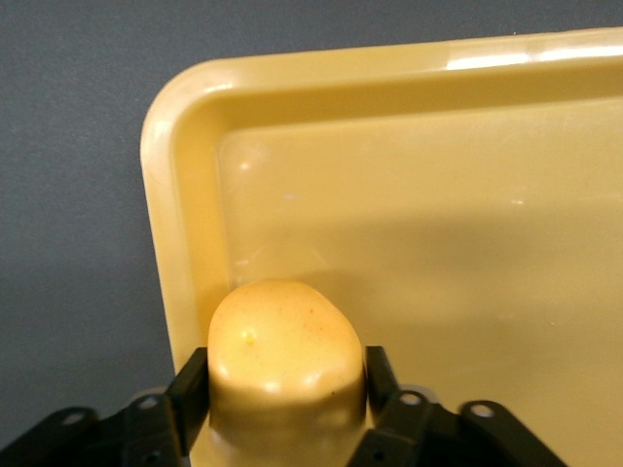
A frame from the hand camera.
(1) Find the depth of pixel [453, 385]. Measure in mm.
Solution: 206 mm
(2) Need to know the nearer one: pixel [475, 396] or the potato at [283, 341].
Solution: the potato at [283, 341]
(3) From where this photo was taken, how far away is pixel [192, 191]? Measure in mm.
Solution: 165 mm
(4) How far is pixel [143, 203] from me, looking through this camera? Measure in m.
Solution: 0.19 m
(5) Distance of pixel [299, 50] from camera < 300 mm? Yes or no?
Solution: yes
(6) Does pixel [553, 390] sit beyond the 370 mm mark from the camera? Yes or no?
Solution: no
